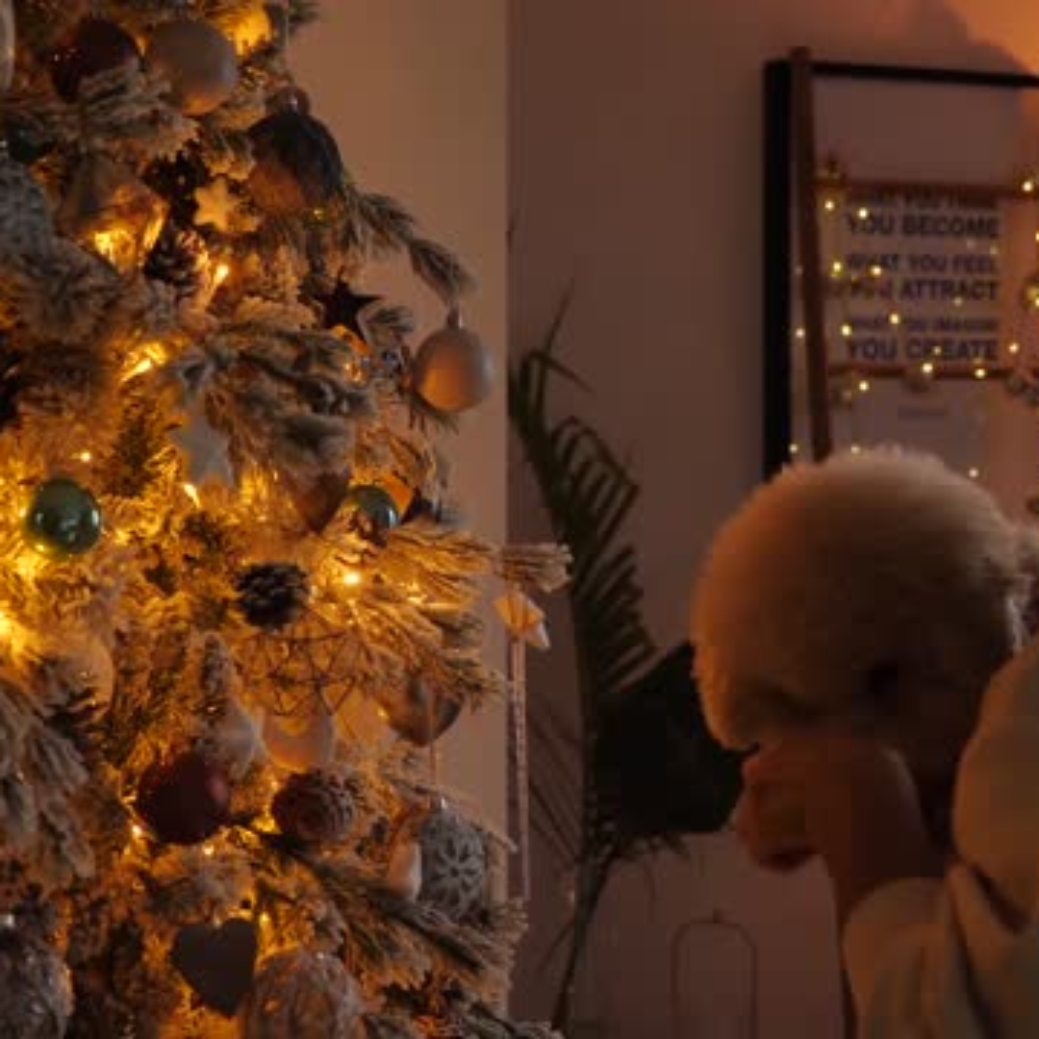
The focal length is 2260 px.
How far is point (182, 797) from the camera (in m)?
1.457
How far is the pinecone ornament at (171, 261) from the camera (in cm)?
155.4
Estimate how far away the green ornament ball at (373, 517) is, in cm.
167.5
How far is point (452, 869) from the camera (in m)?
1.652
